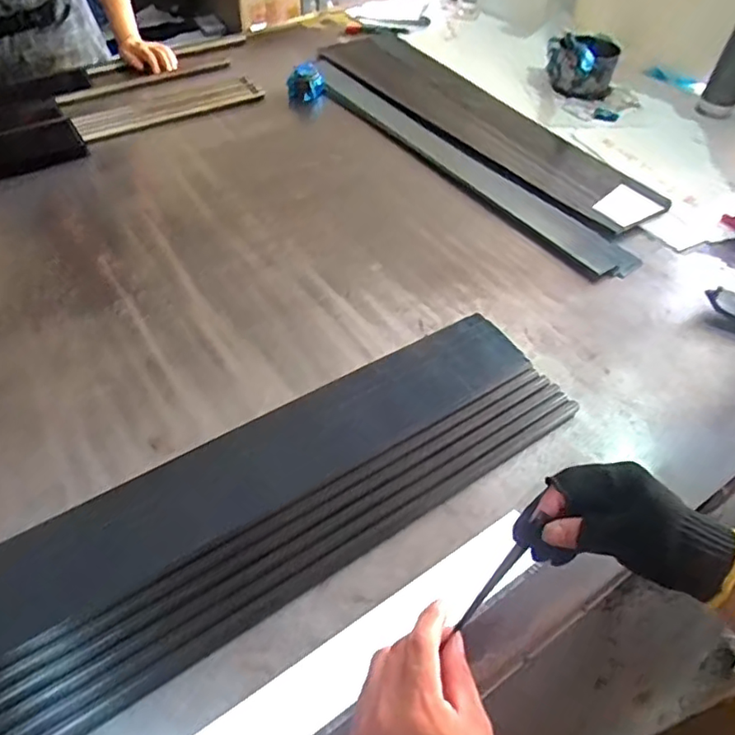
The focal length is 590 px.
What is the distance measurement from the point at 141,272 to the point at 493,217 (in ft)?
1.951

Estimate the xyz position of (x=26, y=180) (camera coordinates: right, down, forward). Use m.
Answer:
(-0.634, -0.349, 1.100)

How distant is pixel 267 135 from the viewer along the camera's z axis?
3.968 ft

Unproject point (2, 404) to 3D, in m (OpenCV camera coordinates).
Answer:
(-0.455, 0.047, 0.736)

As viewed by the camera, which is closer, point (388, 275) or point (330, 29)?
point (388, 275)

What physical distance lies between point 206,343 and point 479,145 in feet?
2.366

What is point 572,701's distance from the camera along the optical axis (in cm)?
124.9

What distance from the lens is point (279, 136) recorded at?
120.8 centimetres

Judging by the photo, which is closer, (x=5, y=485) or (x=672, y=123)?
(x=5, y=485)

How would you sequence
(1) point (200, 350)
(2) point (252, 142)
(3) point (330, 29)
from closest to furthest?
(1) point (200, 350), (2) point (252, 142), (3) point (330, 29)

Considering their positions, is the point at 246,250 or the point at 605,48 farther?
the point at 605,48

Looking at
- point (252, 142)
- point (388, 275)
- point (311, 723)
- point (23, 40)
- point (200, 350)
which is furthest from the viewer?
point (23, 40)

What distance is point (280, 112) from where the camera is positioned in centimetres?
130.8

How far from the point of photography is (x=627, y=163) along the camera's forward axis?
1.152 metres

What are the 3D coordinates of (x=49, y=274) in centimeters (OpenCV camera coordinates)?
(-48.1, -14.0, 89.5)

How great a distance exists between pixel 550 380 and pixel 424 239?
0.351 m

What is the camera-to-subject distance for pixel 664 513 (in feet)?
1.430

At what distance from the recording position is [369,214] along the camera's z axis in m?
1.007

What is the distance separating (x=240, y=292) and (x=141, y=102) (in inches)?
29.53

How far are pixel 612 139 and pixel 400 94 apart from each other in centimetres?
47.2

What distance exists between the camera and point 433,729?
345 mm

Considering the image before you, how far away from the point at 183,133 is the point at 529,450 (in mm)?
930

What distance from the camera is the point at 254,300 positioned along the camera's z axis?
876 millimetres
